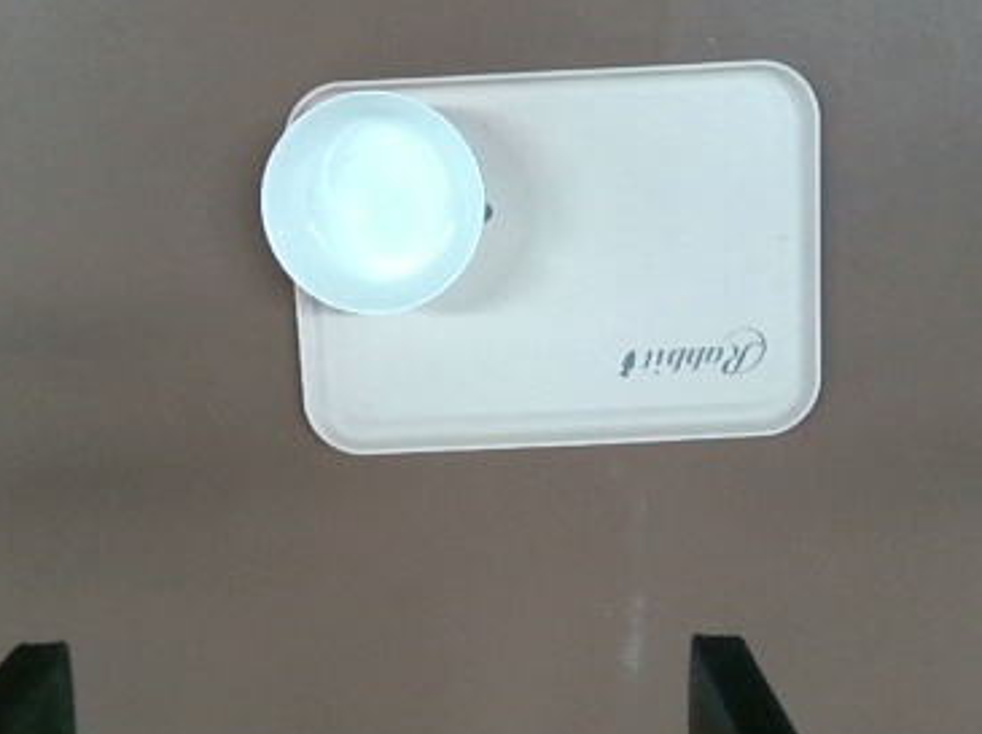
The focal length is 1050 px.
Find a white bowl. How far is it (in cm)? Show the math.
Location: (375, 192)
Endpoints: (372, 92), (372, 313)
Size in pixels = 313 - 92 = 221 px
Real size ≈ 12.1 cm
Distance from the camera = focal length · real size / size in pixels = 1050 · 12.1 / 221 = 57.5 cm
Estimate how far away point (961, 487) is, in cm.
63.0
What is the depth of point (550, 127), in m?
0.603
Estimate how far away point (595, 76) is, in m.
0.598
